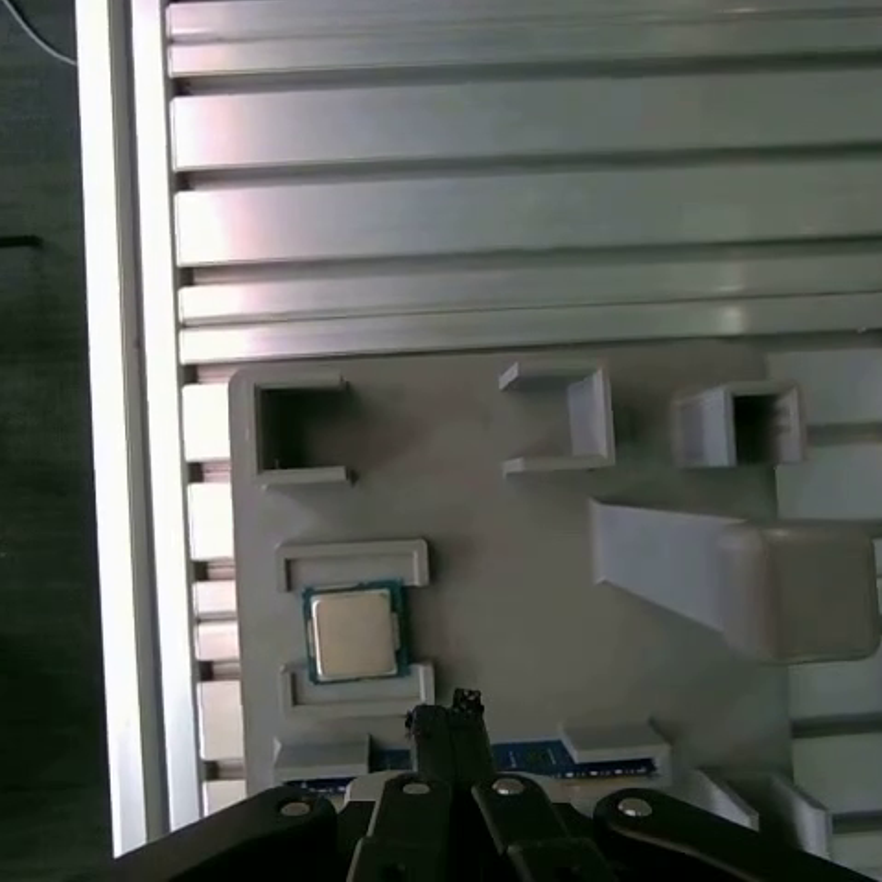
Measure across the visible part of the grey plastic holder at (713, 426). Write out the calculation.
Real size ≈ 4.9 cm
Edges: (672, 428), (804, 420)
Size in pixels = √((804 − 672)² + (428 − 420)²) = 132 px
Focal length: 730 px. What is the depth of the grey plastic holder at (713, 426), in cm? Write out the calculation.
Depth = focal length × real size / size in pixels = 730 × 4.9 / 132 = 27.1 cm
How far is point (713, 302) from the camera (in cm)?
30.2
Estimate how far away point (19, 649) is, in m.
1.13
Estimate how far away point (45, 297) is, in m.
1.15
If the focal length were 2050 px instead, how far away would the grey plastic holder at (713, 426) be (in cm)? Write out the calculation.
Depth = focal length × real size / size in pixels = 2050 × 4.9 / 132 = 76.1 cm
